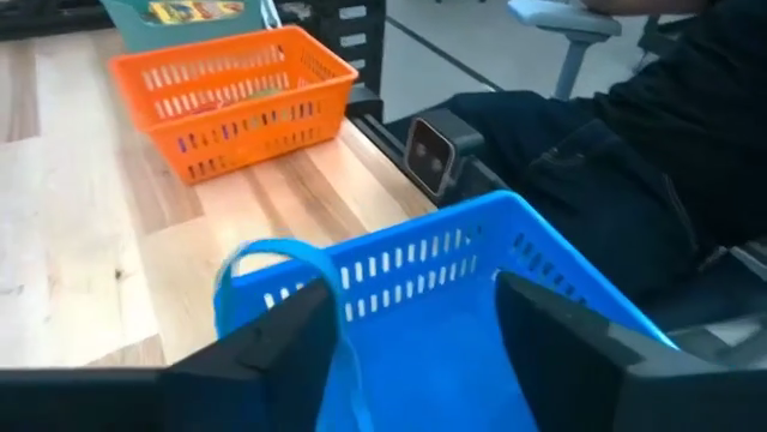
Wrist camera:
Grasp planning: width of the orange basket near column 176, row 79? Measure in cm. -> 14.4
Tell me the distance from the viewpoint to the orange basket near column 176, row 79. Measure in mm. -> 315
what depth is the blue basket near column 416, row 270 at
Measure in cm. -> 20.2
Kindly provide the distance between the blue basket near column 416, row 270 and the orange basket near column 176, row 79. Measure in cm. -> 26.0
